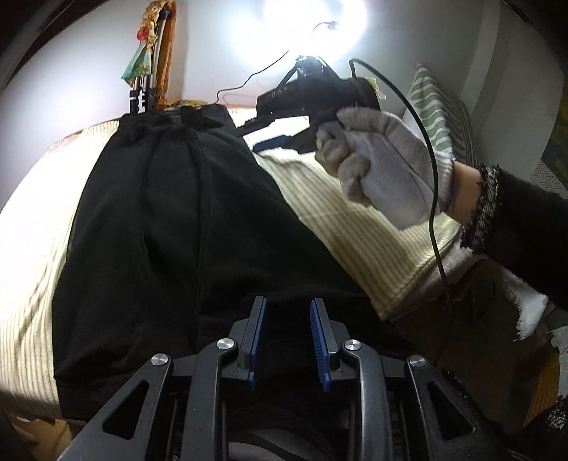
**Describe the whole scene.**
A long black garment is laid out on a bed with a cream striped cover, and a striped pillow sits near the far right of the bed. A person's arm in a dark sleeve and a pale glove reaches in from the right, holding a black device with a cable and blue tips. Two more blue-tipped gripper fingers are at the bottom of the view, and a bright light glares on the wall behind.

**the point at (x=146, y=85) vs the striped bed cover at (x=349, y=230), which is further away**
the point at (x=146, y=85)

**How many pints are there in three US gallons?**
There are 24 US pints in three US gallons.

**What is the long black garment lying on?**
It is lying on a pale, striped bed cover.

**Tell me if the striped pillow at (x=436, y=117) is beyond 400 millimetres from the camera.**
yes

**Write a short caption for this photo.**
A gloved hand holds a black gripper device above a bed with dark clothing spread across it.

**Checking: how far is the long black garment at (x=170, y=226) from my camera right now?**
159 millimetres

